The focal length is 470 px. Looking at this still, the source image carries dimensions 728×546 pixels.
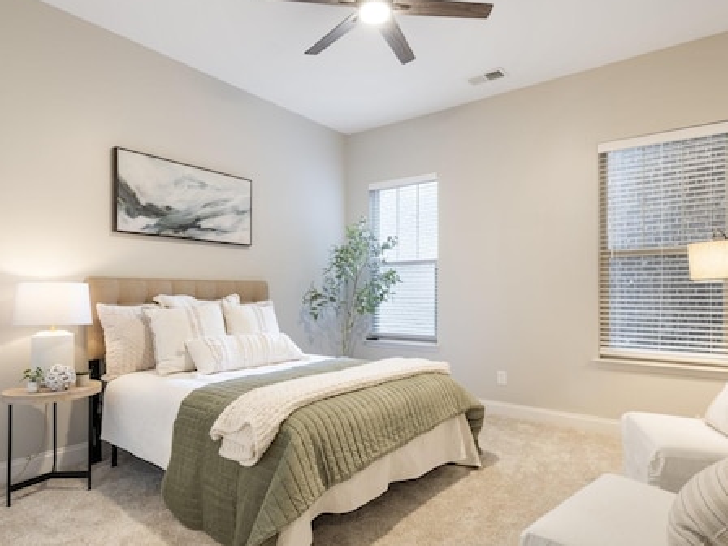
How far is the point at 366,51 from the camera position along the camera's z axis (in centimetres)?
340

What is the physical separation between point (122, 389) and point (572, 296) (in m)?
3.25

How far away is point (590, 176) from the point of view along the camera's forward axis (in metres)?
3.62

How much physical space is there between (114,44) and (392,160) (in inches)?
101

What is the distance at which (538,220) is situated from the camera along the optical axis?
387 centimetres

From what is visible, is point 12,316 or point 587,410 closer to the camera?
point 12,316

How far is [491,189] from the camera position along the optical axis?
4.14 m

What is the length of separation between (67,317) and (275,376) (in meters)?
1.17

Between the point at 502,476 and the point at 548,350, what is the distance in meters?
1.38

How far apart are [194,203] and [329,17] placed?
5.64 feet

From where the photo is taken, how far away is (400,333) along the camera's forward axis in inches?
189

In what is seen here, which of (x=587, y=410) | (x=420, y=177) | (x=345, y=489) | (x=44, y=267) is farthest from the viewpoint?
(x=420, y=177)

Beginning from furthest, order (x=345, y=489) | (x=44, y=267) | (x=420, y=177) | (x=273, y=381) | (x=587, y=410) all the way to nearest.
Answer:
(x=420, y=177) > (x=587, y=410) > (x=44, y=267) > (x=273, y=381) > (x=345, y=489)

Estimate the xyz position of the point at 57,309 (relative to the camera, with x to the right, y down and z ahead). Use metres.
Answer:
(-1.65, 0.20, 2.57)

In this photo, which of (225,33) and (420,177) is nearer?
(225,33)

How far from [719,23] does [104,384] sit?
458cm

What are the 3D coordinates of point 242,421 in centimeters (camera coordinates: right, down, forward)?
(-50, 62, 193)

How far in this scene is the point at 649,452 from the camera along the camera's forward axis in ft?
6.91

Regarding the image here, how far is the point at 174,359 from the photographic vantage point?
2.93m

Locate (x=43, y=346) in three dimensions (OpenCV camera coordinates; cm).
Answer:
(-177, 41, 262)

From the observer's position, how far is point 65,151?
3.07 metres

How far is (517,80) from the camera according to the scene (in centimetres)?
384
